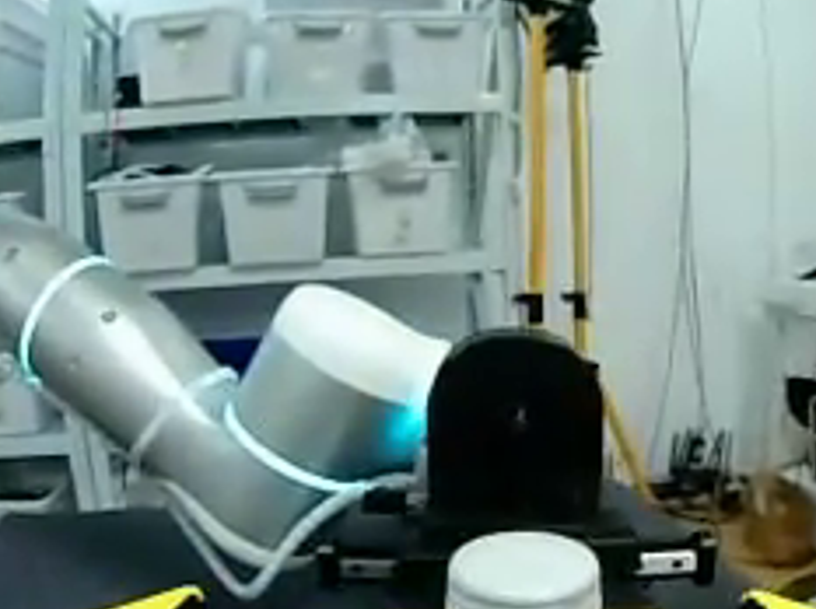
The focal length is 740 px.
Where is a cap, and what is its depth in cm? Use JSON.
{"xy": [523, 586], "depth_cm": 17.7}
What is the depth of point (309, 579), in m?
0.613
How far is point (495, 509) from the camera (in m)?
0.281
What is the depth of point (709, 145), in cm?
242.6
